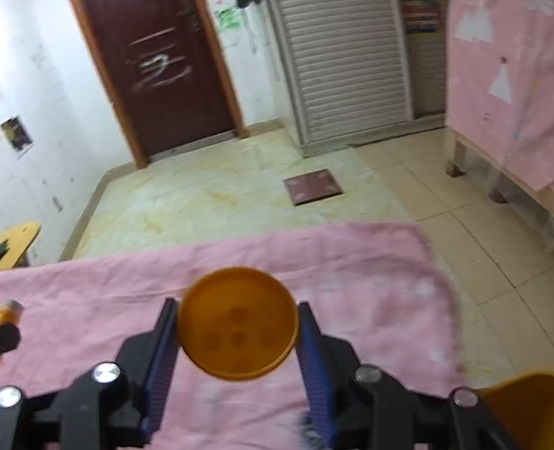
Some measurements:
<question>Order the surface at column 248, row 52 and the surface at column 133, row 403 by distance to the camera: which is closest?
Options: the surface at column 133, row 403 | the surface at column 248, row 52</question>
<answer>the surface at column 133, row 403</answer>
<question>Need to know if the surface at column 154, row 170 is further from the camera than the surface at column 22, row 167.
Options: Yes | No</question>
<answer>Yes</answer>
<question>Distance of the surface at column 266, row 183 from camera < 0.79 meters?
Options: Yes | No</question>
<answer>No</answer>
